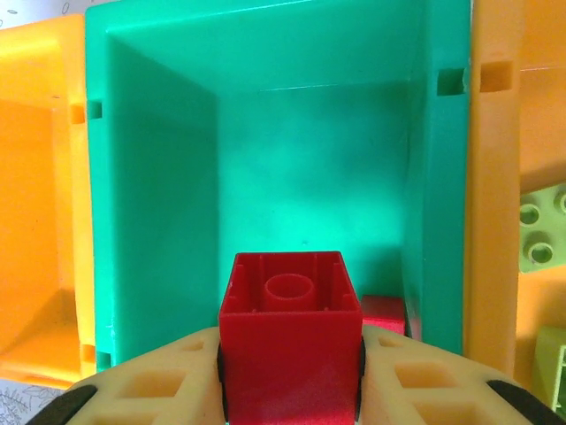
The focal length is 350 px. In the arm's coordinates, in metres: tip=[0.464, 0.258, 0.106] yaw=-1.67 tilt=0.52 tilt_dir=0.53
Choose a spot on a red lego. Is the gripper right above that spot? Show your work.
Red lego: pixel (303, 347)
Going straight down, the gripper lands at: (289, 343)
Gap right in the picture ≈ 0.008 m
Gap up in the picture ≈ 0.006 m
Picture right, in the arm's axes = (cos(yaw), sin(yaw)) = (cos(-1.67), sin(-1.67)) = (-0.099, -0.995)
Picture up, in the arm's axes = (-sin(yaw), cos(yaw)) = (0.995, -0.099)
Move = gap right × picture right + gap up × picture up = 0.008 × (-0.099, -0.995) + 0.006 × (0.995, -0.099) = (0.005, -0.009) m
Target = tip + move = (0.464, 0.258) + (0.005, -0.009) = (0.469, 0.249) m
Distance to move = √(0.005² + (-0.009)²) = 0.010 m
Lined up (within 0.02 m)? 0.010 < 0.02, so yes
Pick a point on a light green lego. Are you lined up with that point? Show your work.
Light green lego: pixel (543, 207)
Going straight down, the gripper lands at: (289, 343)
Gap right in the picture ≈ 0.084 m
Gap up in the picture ≈ 0.034 m
Picture right, in the arm's axes = (cos(yaw), sin(yaw)) = (cos(-1.67), sin(-1.67)) = (-0.099, -0.995)
Picture up, in the arm's axes = (-sin(yaw), cos(yaw)) = (0.995, -0.099)
Move = gap right × picture right + gap up × picture up = 0.084 × (-0.099, -0.995) + 0.034 × (0.995, -0.099) = (0.026, -0.087) m
Target = tip + move = (0.464, 0.258) + (0.026, -0.087) = (0.490, 0.171) m
Distance to move = √(0.026² + (-0.087)²) = 0.091 m
Lined up (within 0.02 m)? 0.091 ≥ 0.02, so no
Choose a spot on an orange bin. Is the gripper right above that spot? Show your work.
Orange bin: pixel (46, 227)
Going straight down, the gripper lands at: (289, 343)
Gap right in the picture ≈ -0.179 m
Gap up in the picture ≈ 0.025 m
Picture right, in the arm's axes = (cos(yaw), sin(yaw)) = (cos(-1.67), sin(-1.67)) = (-0.099, -0.995)
Picture up, in the arm's axes = (-sin(yaw), cos(yaw)) = (0.995, -0.099)
Move = gap right × picture right + gap up × picture up = -0.179 × (-0.099, -0.995) + 0.025 × (0.995, -0.099) = (0.043, 0.176) m
Target = tip + move = (0.464, 0.258) + (0.043, 0.176) = (0.507, 0.434) m
Distance to move = √(0.043² + 0.176²) = 0.181 m
Lined up (within 0.02 m)? 0.181 ≥ 0.02, so no
